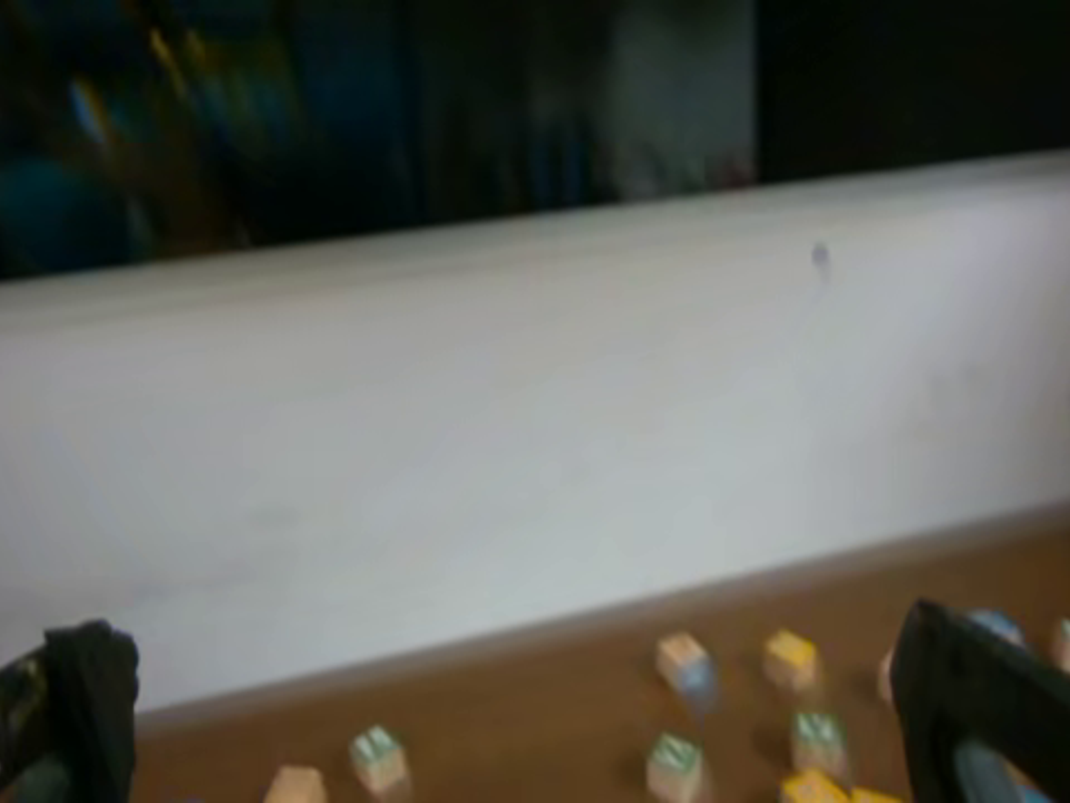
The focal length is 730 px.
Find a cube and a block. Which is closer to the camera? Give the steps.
Cube: at (676, 759), depth ≈ 51.9 cm
Block: at (790, 654), depth ≈ 61.1 cm
Depths: 51.9 < 61.1
Closer: cube
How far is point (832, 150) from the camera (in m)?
0.64
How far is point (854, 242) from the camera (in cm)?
66.8
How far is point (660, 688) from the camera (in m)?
0.63
